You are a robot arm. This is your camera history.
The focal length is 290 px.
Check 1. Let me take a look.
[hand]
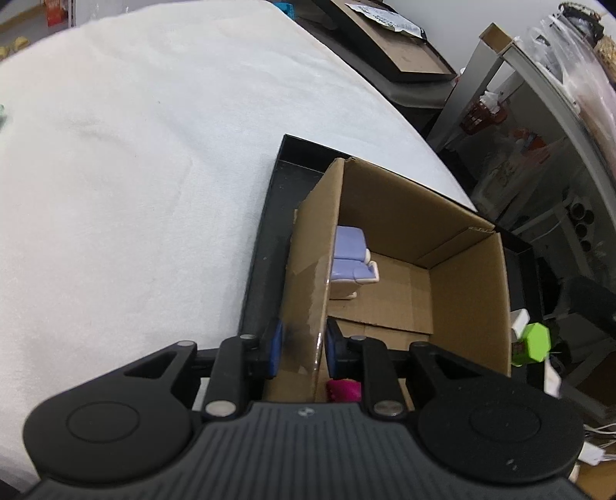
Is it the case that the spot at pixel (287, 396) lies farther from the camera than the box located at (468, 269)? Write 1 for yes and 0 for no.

0

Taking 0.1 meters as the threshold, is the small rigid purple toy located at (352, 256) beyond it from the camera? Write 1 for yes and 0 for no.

1

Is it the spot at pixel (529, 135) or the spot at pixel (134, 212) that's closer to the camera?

spot at pixel (134, 212)

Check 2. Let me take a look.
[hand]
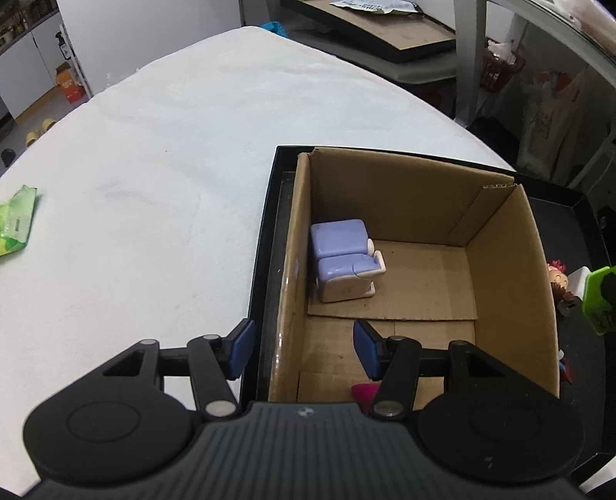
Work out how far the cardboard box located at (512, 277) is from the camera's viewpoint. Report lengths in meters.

0.155

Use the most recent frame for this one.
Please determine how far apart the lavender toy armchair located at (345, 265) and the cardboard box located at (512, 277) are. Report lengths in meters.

0.117

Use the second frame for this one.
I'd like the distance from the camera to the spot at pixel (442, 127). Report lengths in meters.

0.311

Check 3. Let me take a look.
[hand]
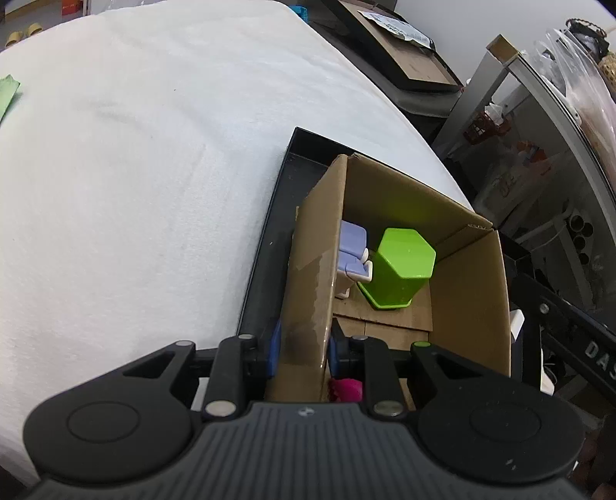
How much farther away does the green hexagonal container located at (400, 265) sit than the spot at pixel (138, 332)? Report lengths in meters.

0.033

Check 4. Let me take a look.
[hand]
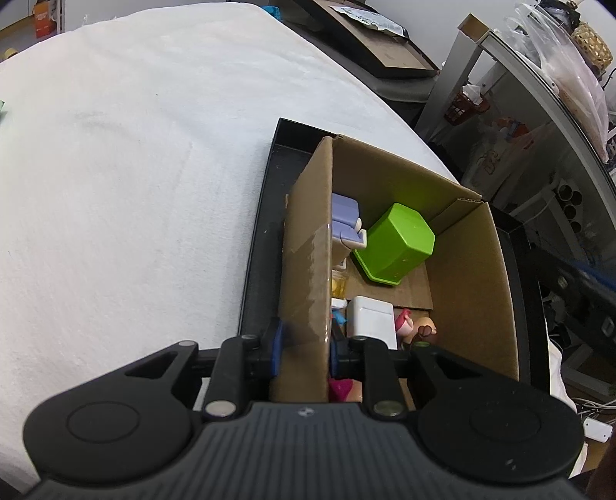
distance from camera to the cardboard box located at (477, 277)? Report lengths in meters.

0.204

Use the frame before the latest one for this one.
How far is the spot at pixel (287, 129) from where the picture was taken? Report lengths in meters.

0.288

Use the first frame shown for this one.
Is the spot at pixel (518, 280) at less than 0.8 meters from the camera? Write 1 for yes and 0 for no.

1

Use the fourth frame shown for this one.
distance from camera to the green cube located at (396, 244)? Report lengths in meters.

0.205

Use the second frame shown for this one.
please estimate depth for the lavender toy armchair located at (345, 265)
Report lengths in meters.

0.177

